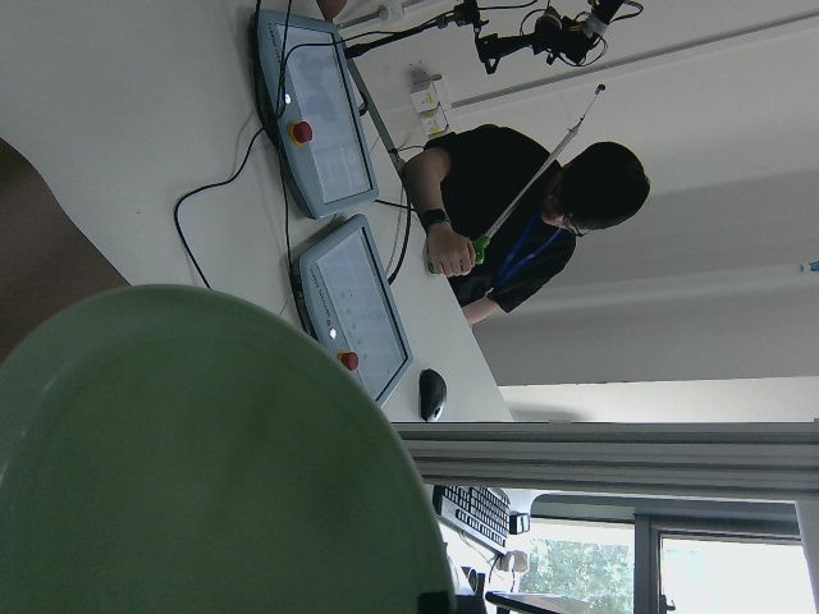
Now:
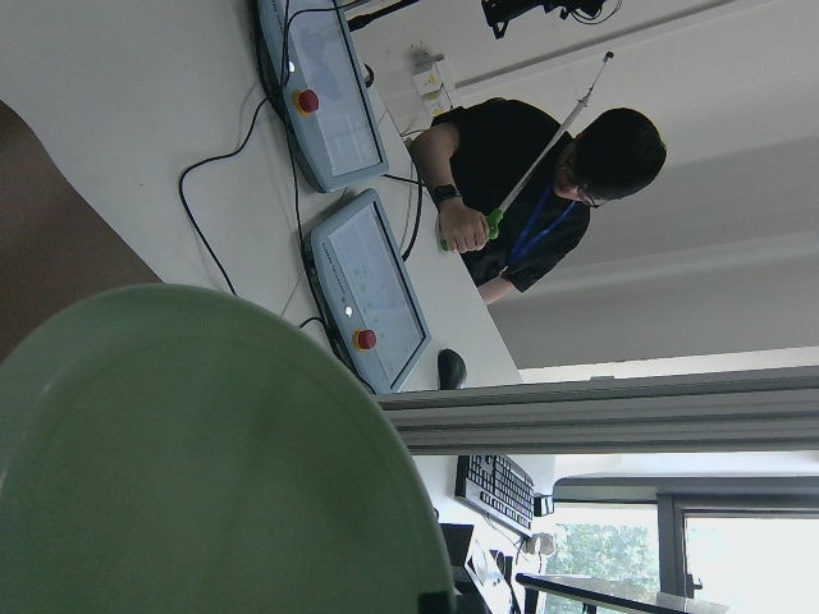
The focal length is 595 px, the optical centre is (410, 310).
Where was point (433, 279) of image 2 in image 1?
[418, 301]
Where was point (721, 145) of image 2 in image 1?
[707, 175]
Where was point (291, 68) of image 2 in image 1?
[287, 100]
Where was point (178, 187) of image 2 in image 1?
[173, 214]
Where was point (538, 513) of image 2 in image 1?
[513, 531]
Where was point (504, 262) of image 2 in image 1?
[490, 284]
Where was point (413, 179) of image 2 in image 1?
[403, 204]
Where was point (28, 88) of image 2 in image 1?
[36, 123]
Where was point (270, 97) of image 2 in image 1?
[266, 127]
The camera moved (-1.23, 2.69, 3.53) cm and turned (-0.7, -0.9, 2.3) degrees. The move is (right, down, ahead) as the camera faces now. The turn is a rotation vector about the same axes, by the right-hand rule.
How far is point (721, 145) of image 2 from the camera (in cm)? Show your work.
In image 1: (707, 175)
Lens distortion: small
Without the rotation = (707, 175) rotated by (0.7, 0.9, -2.3) degrees = (714, 154)
Disparity in y = 154 − 145 = 9 px, too small to triangulate
Depth ≈ 231.2 cm
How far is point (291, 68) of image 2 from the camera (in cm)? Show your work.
In image 1: (287, 100)
Lens distortion: small
Without the rotation = (287, 100) rotated by (0.7, 0.9, -2.3) degrees = (288, 97)
Disparity in y = 97 − 68 = 29 px
Pixels from centre = 97 − 310 = -213 px
Depth = (focal length × move down − pixels from centre × move ahead) ÷ disparity = (595 × 2.69 − (-213) × 3.53) ÷ 29 = (1600.55 − (-751.89)) ÷ 29 = 2352.44 ÷ 29 = 81.1 cm
